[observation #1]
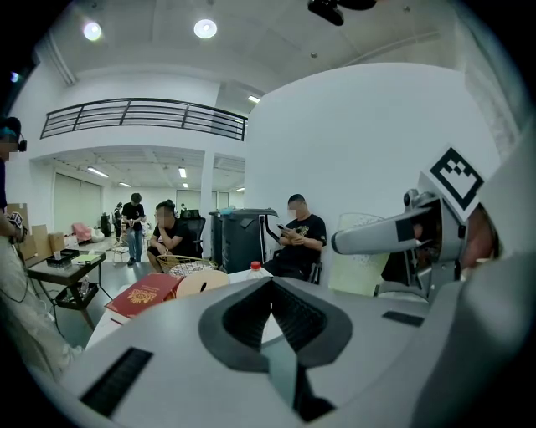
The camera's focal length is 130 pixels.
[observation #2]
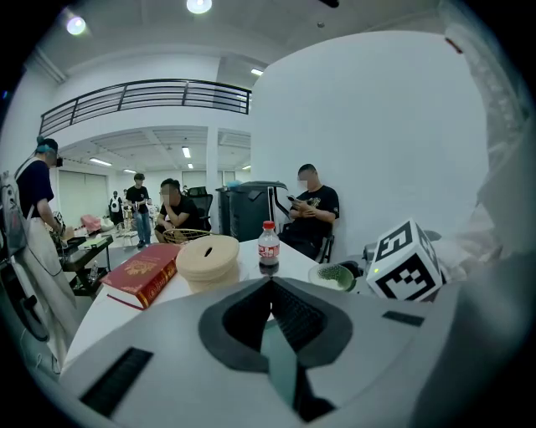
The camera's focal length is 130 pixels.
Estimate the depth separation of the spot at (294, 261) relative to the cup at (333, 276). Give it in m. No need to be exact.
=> 0.2 m
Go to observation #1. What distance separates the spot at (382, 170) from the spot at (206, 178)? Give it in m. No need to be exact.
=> 2.9 m
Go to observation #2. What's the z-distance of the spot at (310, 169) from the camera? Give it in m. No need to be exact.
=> 1.1 m
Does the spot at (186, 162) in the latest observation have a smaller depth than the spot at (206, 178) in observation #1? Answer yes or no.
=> no
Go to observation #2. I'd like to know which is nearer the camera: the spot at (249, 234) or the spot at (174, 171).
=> the spot at (249, 234)
